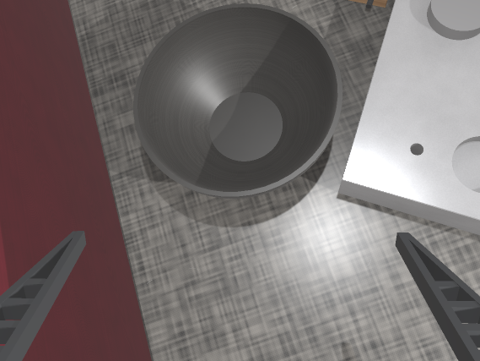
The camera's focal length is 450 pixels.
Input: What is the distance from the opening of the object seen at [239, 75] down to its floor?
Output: 0.061 m.
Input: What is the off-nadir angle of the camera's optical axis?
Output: 17°.
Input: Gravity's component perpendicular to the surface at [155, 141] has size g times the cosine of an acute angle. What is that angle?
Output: 70°.
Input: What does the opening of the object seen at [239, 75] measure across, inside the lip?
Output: 0.140 m.
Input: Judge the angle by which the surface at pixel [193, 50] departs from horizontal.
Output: 63°.
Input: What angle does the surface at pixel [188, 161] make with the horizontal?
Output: 51°.
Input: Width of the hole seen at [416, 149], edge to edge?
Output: 0.009 m.
